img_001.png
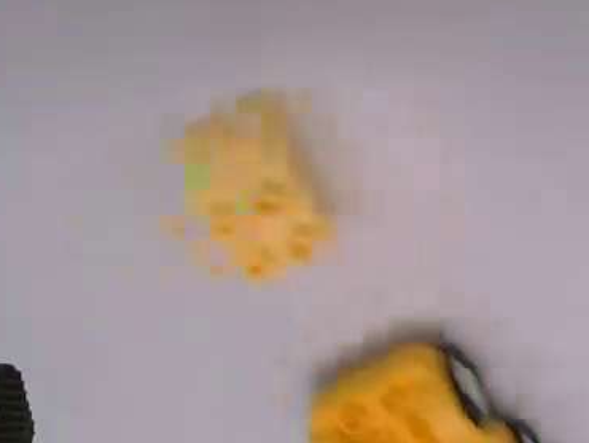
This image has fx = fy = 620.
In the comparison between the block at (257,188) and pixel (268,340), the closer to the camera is the block at (257,188).
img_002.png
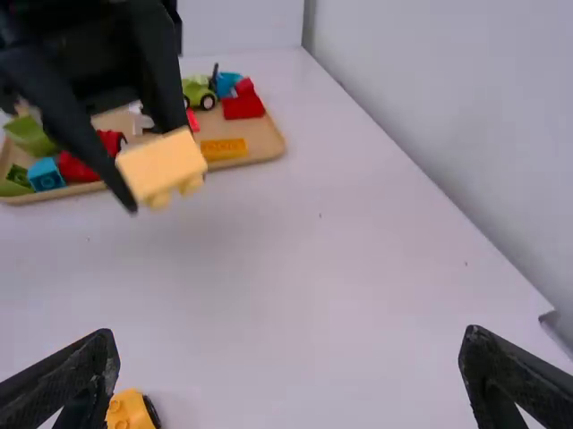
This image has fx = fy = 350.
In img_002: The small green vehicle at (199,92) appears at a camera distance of 57 centimetres.
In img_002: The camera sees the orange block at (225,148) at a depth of 48 centimetres.
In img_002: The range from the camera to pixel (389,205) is 46 centimetres.
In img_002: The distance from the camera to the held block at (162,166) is 15 centimetres.
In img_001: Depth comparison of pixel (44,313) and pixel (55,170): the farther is pixel (44,313).
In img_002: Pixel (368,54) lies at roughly 62 centimetres from the camera.
